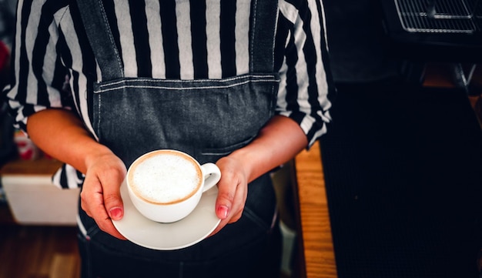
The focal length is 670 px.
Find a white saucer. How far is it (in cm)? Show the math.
Location: (169, 230)
Edge pixels: (117, 229), (220, 220)
Size in pixels = sqrt((220 - 117)**2 + (229 - 220)**2) = 103 px
Actual size ~ 14.5 cm
Distance from the camera = focal length * actual size / size in pixels = 670 * 14.5 / 103 = 94.3 cm
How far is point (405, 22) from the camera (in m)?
1.172
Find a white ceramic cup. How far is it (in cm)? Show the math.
Location: (169, 184)
Edge pixels: (128, 191), (220, 175)
Size in pixels = sqrt((220 - 128)**2 + (191 - 175)**2) = 93 px
Actual size ~ 12.8 cm
Distance from the camera = focal length * actual size / size in pixels = 670 * 12.8 / 93 = 92.2 cm
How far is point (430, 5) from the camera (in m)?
1.179
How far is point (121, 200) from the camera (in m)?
0.945
